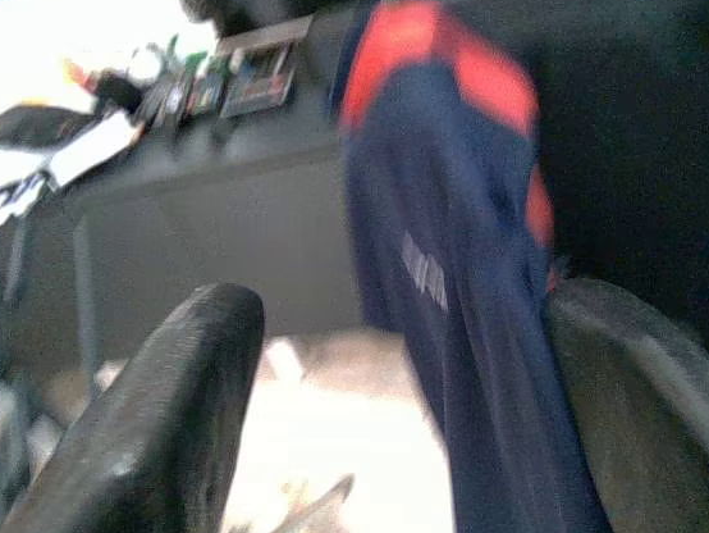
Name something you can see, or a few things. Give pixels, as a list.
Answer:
- navy garment (472, 355)

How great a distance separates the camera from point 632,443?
0.225 feet

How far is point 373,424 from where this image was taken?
3.240 ft

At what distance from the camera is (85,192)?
729mm

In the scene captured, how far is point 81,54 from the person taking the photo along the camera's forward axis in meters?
1.02

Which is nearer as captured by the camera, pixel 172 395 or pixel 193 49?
pixel 172 395

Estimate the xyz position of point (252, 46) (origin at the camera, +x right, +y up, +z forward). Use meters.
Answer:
(-0.168, 0.364, 0.871)

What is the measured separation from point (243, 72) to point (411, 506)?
77.2 cm

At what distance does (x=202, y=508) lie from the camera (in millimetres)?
65

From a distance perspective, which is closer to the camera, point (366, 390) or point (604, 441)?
point (604, 441)

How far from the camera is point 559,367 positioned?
0.09m

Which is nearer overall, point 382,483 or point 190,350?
point 190,350

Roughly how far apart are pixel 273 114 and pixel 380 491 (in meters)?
0.64

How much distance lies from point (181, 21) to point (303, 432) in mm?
802

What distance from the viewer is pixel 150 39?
0.99 m

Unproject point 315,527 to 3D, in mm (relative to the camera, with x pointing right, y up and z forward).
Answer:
(-65, -438, 861)

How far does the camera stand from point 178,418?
6.1cm
